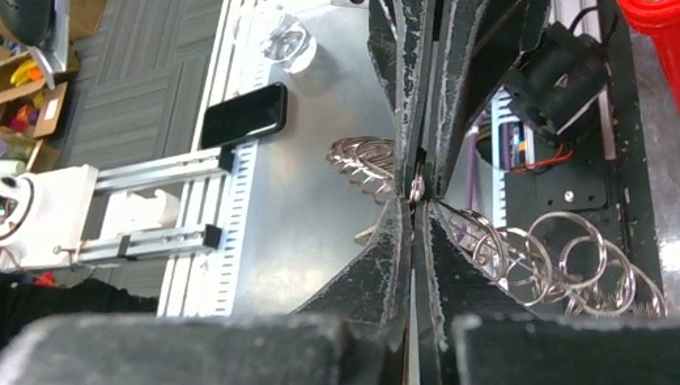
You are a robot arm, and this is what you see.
Operator: The surface at (671, 126) is how far from the camera?
Robot: Approx. 50.9 centimeters.
Operator: I want to know how far the surface at (49, 153) is from the camera.
Robot: Approx. 257.7 centimeters.
Operator: Using depth, how far is the surface at (49, 153) from the surface at (671, 126)?
Robot: Approx. 258.3 centimeters.
Operator: What's the straight distance from the surface at (253, 210) over to the surface at (392, 53)?
Robot: Approx. 60.9 centimeters.
Operator: Give me the depth of the surface at (638, 24).
Robot: Approx. 32.5 centimeters.
Operator: Need to know the nearer one: the surface at (392, 53) or the surface at (621, 227).
Robot: The surface at (392, 53).
Operator: Need depth of the surface at (253, 210) from the camera.
Robot: Approx. 77.0 centimeters.
